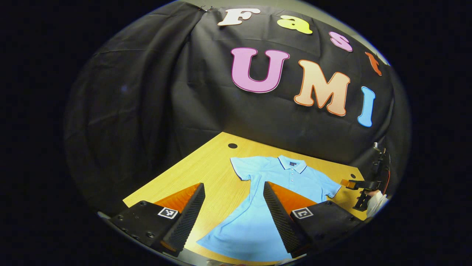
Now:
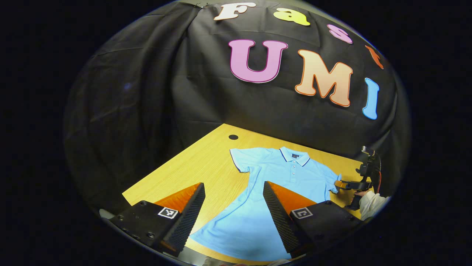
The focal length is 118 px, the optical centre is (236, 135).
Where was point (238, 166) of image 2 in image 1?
[238, 174]
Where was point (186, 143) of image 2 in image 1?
[183, 150]
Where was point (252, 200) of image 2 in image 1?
[254, 206]
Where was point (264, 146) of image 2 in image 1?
[263, 154]
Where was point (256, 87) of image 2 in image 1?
[256, 97]
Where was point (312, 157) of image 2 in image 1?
[309, 164]
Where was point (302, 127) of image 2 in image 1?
[300, 136]
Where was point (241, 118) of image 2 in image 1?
[240, 127]
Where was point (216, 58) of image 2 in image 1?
[218, 65]
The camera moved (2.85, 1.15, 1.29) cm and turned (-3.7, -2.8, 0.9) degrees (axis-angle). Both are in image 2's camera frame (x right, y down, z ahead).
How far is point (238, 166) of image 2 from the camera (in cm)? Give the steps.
Same point in image 1: (238, 174)
Lens distortion: too large to triangulate
Estimated depth ~ 43.8 cm
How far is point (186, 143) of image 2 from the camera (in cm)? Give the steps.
Same point in image 1: (183, 150)
Lens distortion: small
Without the rotation = (183, 150) rotated by (3.7, 2.8, -0.9) degrees = (190, 143)
Disparity in x = 190 - 186 = 4 px, too small to triangulate
Estimated depth ~ 88.8 cm
